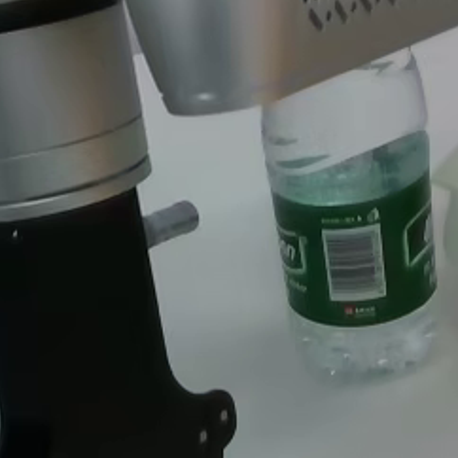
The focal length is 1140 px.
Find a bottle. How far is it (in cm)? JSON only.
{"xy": [345, 142], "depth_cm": 40.5}
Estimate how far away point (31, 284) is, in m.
0.284
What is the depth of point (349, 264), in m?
0.425
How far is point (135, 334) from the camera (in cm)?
29.8
